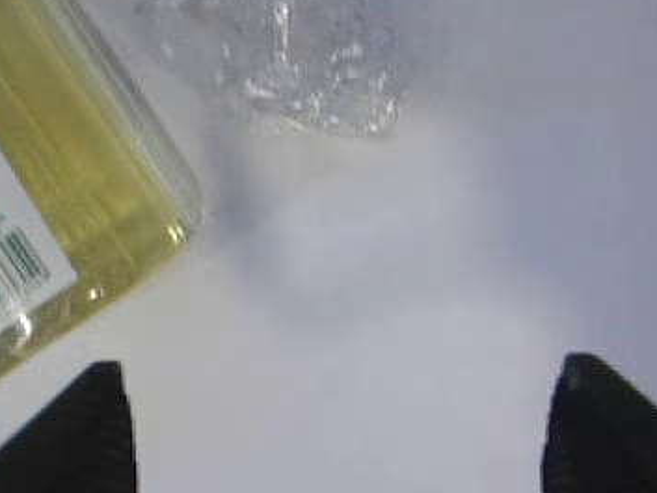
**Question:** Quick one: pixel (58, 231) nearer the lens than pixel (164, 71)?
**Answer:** yes

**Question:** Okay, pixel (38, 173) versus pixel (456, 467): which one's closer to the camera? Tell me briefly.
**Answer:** Should be pixel (38, 173).

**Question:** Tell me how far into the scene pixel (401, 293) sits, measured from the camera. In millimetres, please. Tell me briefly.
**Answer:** 274 mm, roughly.

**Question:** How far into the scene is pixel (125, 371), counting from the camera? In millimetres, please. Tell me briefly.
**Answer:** Estimated at 292 mm.

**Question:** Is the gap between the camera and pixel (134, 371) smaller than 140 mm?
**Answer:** no

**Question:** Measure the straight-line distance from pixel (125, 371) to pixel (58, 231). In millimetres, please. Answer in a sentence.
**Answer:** It comes to 81 mm.

